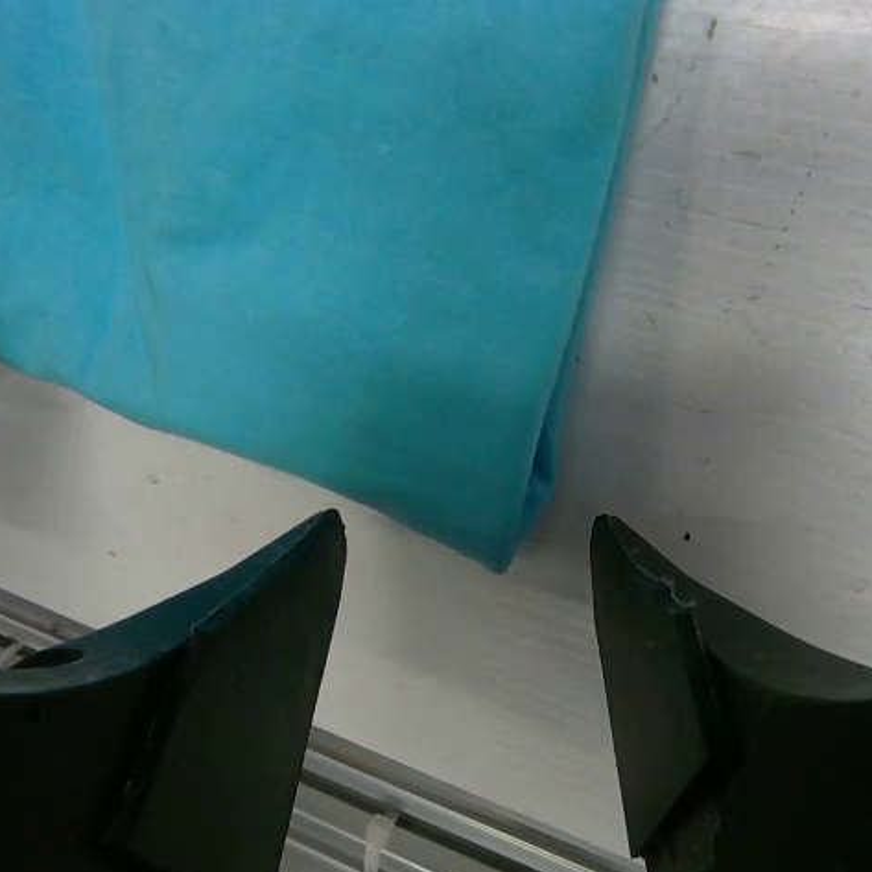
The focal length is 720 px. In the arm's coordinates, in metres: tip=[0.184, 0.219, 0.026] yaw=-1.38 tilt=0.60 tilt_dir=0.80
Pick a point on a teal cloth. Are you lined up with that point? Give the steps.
Teal cloth: at (297, 231)
Going straight down, the gripper lands at: (465, 533)
Error right in the picture ≈ -0.029 m
Error up in the picture ≈ 0.060 m
Picture right, in the arm's axes = (cos(yaw), sin(yaw)) = (cos(-1.38), sin(-1.38)) = (0.190, -0.982)
Picture up, in the arm's axes = (-sin(yaw), cos(yaw)) = (0.982, 0.190)
Move = error right × picture right + error up × picture up = -0.029 × (0.190, -0.982) + 0.060 × (0.982, 0.190) = (0.053, 0.040) m
New position = tip + move = (0.184, 0.219) + (0.053, 0.040) = (0.237, 0.259) m
Length of the move = √(0.053² + 0.040²) = 0.066 m
Lined up (within 0.02 m)? 0.066 ≥ 0.02, so no
